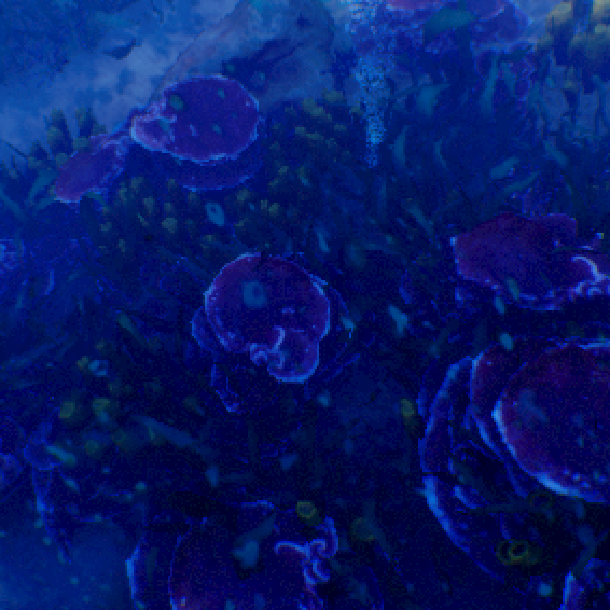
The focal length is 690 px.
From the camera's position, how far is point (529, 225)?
471 centimetres

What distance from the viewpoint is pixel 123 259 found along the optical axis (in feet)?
18.1

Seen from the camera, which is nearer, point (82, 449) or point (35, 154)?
point (82, 449)

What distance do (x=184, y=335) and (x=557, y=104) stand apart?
13.7 ft

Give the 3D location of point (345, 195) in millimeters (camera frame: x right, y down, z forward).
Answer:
(363, -1040, 6298)

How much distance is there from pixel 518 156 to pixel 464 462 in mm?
3330

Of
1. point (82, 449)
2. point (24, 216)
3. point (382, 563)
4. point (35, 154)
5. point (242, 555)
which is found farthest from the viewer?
point (35, 154)

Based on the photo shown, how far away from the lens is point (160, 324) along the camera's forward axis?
550 centimetres

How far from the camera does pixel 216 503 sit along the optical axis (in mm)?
4285

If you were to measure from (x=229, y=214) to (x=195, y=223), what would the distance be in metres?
0.49

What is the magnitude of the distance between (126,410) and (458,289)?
247 centimetres

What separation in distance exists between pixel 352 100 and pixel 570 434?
4904mm

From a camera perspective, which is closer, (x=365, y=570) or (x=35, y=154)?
(x=365, y=570)

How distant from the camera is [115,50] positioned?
802 centimetres

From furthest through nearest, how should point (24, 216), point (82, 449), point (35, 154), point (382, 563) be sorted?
point (35, 154), point (24, 216), point (82, 449), point (382, 563)

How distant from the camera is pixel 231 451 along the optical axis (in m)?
4.97

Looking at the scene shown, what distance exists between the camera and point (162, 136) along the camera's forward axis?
636 centimetres

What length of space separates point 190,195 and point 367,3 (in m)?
3.37

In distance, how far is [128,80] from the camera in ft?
25.9

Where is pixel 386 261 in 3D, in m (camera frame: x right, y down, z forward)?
(0.69, -0.40, 5.94)

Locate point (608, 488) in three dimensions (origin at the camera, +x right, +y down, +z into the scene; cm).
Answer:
(139, 82, 337)

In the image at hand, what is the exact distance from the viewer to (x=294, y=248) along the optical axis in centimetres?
589
